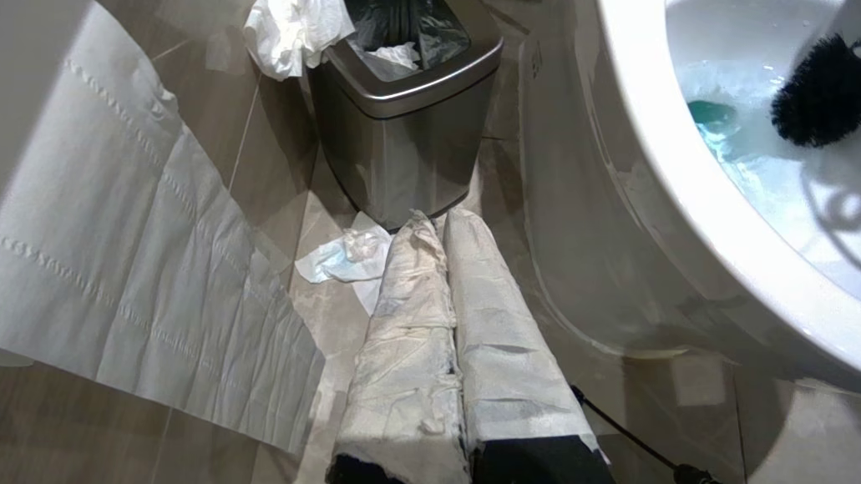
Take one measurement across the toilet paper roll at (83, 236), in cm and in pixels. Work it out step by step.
Physical span ≈ 9.9 cm
Edges: (45, 362), (141, 50)
Apparent span = sqrt((141 - 45)^2 + (362 - 50)^2) = 326 px
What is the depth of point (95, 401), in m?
0.334
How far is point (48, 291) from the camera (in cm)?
14.5
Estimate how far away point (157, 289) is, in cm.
20.3
